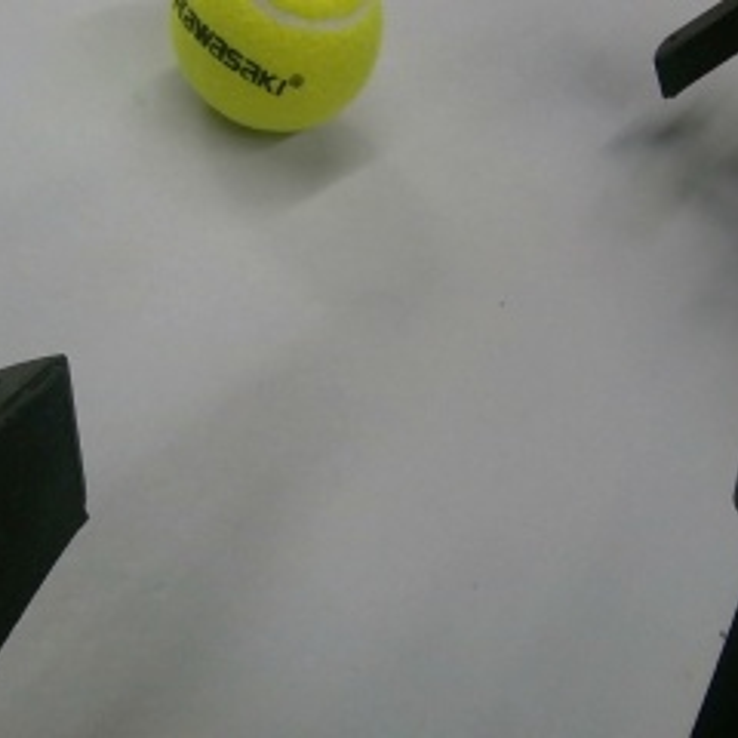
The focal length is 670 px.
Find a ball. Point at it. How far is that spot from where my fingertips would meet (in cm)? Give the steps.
Where the fingertips would meet: at (398, 381), depth ≈ 11.2 cm
Ball: at (281, 56), depth ≈ 18.6 cm
Forward = object depth - fingertip depth = 18.6 - 11.2 = 7.4 cm
Right of the fingertips ≈ -2.6 cm
Down from the fingertips ≈ -9.0 cm
Straight-line distance = sqrt(forward^2 + right^2 + down^2) = sqrt(7.4^2 + (-2.6)^2 + (-9.0)^2) = 11.9 cm
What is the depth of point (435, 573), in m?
0.176
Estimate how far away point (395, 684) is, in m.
0.159
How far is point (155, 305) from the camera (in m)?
0.188
